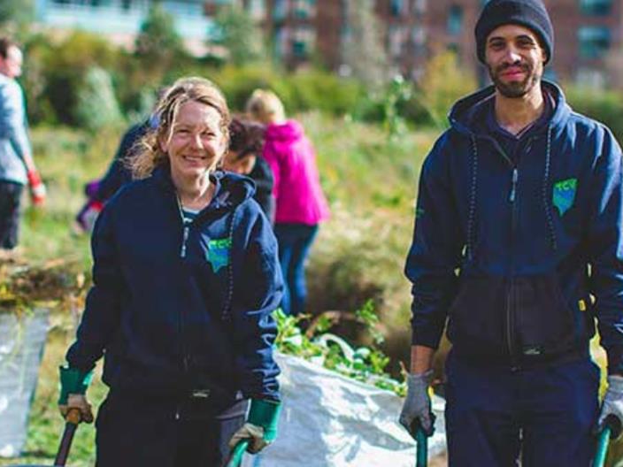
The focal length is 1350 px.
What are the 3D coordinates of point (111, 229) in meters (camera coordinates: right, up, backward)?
(-0.59, 0.01, -3.99)

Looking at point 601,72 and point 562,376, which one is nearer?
point 562,376

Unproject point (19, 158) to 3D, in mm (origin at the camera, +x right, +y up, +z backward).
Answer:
(-1724, 441, -7927)

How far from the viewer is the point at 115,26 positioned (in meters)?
56.6

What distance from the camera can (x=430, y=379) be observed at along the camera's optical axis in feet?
13.4

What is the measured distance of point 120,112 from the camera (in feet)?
123

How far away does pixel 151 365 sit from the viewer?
3.89 metres

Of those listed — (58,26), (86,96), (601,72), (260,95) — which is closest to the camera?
(260,95)

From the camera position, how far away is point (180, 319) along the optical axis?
3.87 m

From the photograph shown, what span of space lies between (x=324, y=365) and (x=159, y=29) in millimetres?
42403

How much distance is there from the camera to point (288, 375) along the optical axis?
4995mm

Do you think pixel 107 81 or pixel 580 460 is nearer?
pixel 580 460

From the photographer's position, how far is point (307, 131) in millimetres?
16001

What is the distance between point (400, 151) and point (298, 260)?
695 centimetres

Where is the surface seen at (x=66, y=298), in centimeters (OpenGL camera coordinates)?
(-111, -29, -609)

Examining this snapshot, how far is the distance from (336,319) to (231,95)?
30927 millimetres

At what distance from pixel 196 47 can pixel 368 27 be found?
26.8 ft

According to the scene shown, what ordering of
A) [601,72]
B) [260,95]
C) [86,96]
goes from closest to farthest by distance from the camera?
[260,95]
[86,96]
[601,72]

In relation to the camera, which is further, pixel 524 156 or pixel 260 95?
pixel 260 95

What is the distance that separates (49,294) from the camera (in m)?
6.06

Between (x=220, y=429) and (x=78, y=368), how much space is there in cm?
50

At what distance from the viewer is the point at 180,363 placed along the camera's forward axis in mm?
3878

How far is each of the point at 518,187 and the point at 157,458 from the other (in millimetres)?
1294
